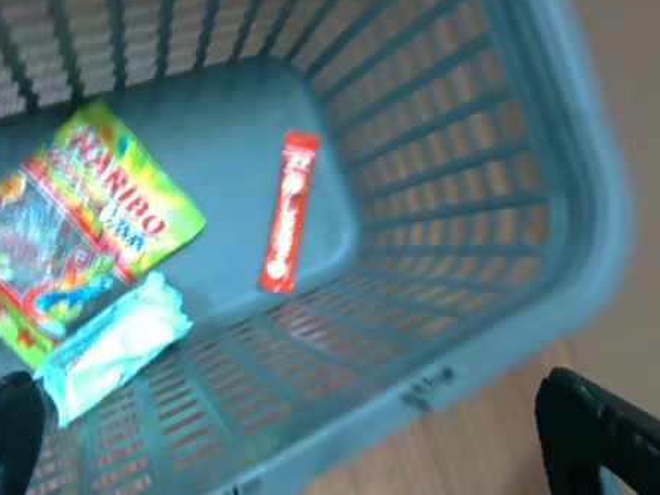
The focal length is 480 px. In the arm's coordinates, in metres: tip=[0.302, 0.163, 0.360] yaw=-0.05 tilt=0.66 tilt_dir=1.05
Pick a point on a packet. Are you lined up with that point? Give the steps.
Packet: pixel (39, 254)
Going straight down, the gripper lands at: (163, 314)
Offset right in the picture ≈ -0.091 m
Offset up in the picture ≈ 0.043 m
Picture right, in the arm's axes = (cos(yaw), sin(yaw)) = (cos(-0.05), sin(-0.05)) = (0.999, -0.050)
Picture up, in the arm's axes = (-sin(yaw), cos(yaw)) = (0.050, 0.999)
Move = offset right × picture right + offset up × picture up = -0.091 × (0.999, -0.050) + 0.043 × (0.050, 0.999) = (-0.089, 0.048) m
Goal = tip + move = (0.302, 0.163) + (-0.089, 0.048) = (0.213, 0.211) m
Distance to move = √((-0.089)² + 0.048²) = 0.101 m
Lined up (within 0.02 m)? 0.101 ≥ 0.02, so no
